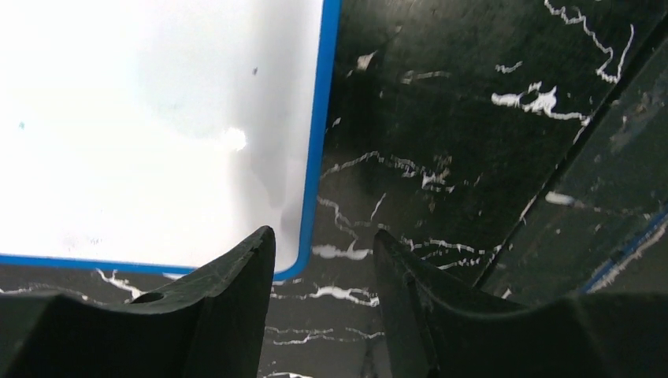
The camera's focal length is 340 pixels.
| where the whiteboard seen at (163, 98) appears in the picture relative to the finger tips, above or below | above |
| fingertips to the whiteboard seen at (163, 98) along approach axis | 26 mm |
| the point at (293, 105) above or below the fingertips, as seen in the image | above |
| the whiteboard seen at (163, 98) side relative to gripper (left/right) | left |
